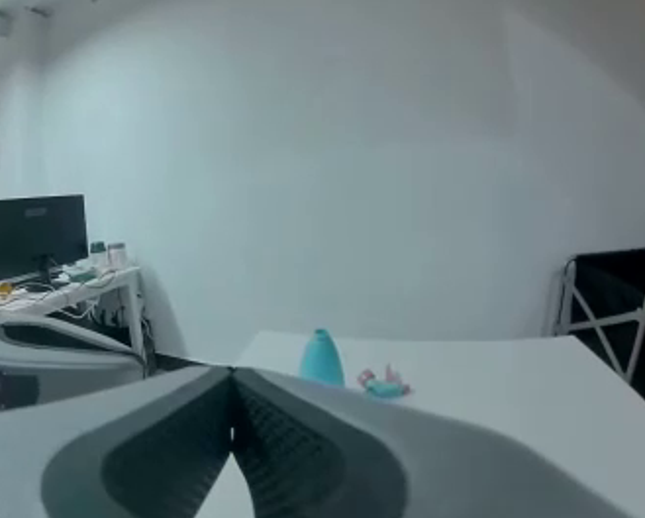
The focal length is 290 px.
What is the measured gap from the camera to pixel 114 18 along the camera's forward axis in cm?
123.0

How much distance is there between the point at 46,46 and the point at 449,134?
9.687 ft

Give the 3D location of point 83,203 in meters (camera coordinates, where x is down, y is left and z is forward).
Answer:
(-0.276, 1.269, 1.227)

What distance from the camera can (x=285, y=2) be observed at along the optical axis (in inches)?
45.14

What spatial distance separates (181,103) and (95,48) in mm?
939

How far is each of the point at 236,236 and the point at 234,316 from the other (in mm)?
455

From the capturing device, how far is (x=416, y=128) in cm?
123.8

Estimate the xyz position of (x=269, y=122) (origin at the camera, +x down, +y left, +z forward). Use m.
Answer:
(-0.651, 0.231, 1.310)

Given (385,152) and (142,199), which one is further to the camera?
(142,199)

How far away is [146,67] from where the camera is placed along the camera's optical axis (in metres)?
1.30

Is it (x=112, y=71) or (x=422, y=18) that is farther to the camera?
(x=112, y=71)

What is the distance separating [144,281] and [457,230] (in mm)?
1739

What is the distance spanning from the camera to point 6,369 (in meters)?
0.08

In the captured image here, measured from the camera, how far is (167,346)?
1.71 meters

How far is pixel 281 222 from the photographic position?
1.42m

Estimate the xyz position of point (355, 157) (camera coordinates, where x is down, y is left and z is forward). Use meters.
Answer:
(-0.443, -0.161, 1.302)

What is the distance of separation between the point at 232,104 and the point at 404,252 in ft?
3.57

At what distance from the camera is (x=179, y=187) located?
1450mm

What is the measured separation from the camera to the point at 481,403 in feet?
1.68

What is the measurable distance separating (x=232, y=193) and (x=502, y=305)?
1388mm

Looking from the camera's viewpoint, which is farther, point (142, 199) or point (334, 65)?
point (142, 199)
